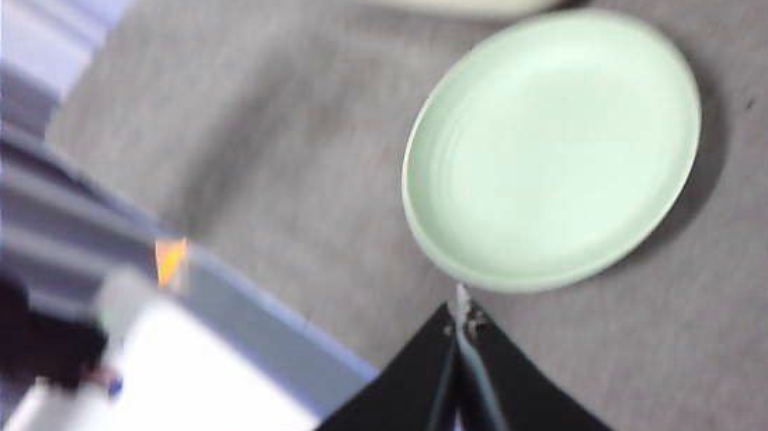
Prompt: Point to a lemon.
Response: Not in this picture

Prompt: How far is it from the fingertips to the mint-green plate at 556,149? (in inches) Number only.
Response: 11.8

